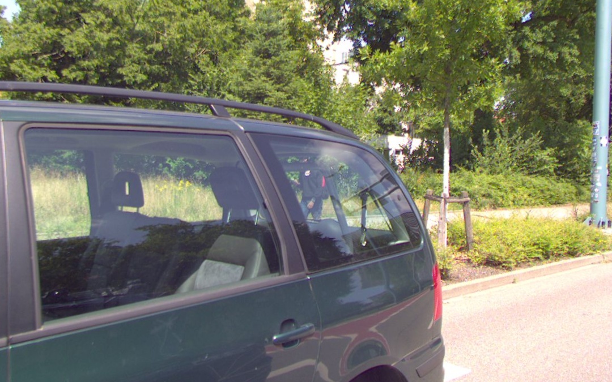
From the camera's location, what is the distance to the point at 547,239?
1005 cm

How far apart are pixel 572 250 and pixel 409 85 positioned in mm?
4634

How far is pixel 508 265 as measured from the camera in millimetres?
9068

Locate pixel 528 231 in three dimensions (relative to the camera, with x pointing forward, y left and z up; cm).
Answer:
(986, -369, -66)

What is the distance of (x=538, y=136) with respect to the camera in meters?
24.9

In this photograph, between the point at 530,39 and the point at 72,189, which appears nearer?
the point at 72,189

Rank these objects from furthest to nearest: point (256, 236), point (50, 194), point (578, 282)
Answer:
point (578, 282) → point (256, 236) → point (50, 194)

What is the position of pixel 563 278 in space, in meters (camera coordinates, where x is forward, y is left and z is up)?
(8.83, -3.81, -1.25)

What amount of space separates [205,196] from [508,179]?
23.1m

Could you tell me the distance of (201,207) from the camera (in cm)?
223

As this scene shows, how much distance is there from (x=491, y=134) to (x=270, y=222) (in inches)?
979

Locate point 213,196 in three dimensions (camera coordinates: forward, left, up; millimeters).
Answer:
(1893, 318, -16)

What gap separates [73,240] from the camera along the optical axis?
303 centimetres

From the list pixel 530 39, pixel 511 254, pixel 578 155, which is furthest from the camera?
pixel 578 155

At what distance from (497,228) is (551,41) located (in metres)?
17.3

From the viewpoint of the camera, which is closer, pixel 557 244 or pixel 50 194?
pixel 50 194

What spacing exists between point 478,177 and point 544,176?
4409 mm

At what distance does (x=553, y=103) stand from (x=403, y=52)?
32094mm

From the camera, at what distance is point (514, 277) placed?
28.0 feet

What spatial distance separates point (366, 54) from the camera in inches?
341

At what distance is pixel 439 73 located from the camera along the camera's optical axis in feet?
30.4

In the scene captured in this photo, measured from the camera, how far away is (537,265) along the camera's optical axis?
30.7 feet

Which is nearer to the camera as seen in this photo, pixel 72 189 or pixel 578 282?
pixel 72 189
